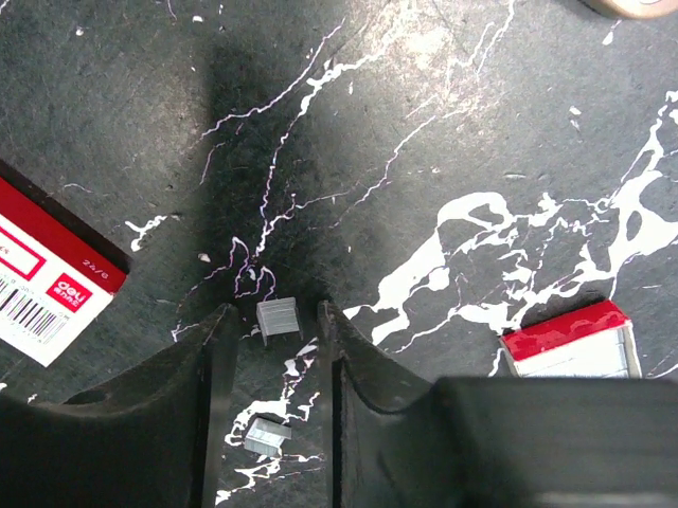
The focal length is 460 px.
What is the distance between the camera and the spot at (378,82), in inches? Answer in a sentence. The spot at (378,82) is at a depth of 4.7in.
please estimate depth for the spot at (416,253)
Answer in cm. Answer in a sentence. The camera sees the spot at (416,253) at a depth of 14.4cm.
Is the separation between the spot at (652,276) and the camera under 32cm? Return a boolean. true
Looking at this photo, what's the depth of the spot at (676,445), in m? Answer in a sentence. In this image, the depth of the spot at (676,445) is roughly 0.033m.
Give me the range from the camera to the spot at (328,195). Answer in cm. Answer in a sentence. Seen from the camera, the spot at (328,195) lies at a depth of 13.3cm.
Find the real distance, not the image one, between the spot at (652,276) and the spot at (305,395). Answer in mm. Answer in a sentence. The estimated distance from the spot at (305,395) to the spot at (652,276) is 122mm.
